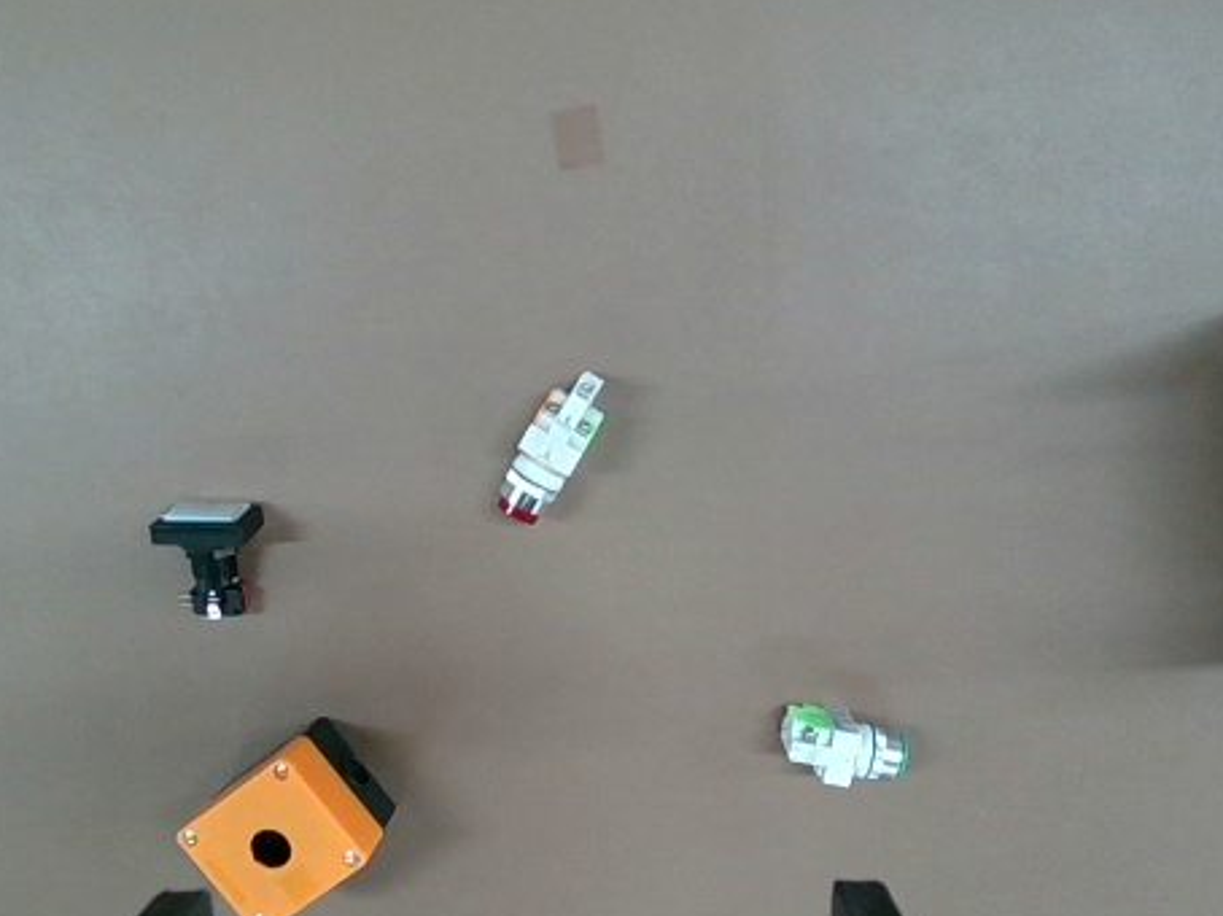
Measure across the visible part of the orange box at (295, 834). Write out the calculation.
Physical span ≈ 7.4 cm
Opposite edges: (249, 774), (336, 887)
Span in the image = √((336 - 249)² + (887 - 774)²) = 143 px
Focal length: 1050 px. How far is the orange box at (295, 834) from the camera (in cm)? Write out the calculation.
Depth = focal length × physical span / span in the image = 1050 × 7.4 / 143 = 54.3 cm
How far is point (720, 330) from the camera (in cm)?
54.1
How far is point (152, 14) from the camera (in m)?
0.53
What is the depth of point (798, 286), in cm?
53.5
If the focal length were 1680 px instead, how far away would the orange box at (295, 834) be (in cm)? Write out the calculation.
Depth = focal length × physical span / span in the image = 1680 × 7.4 / 143 = 86.9 cm
